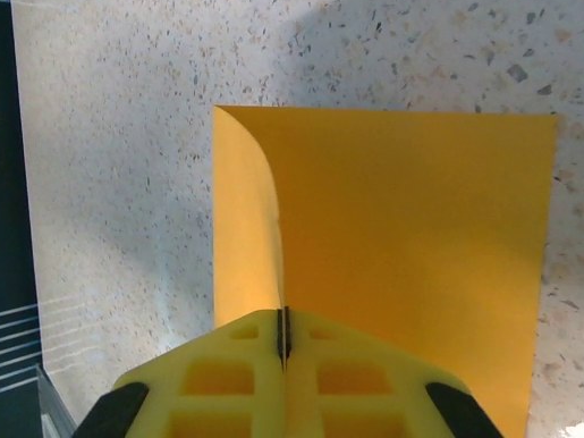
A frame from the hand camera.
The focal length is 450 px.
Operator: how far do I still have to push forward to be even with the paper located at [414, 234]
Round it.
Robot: ~1 in
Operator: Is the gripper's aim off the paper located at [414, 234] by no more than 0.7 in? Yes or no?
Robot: no
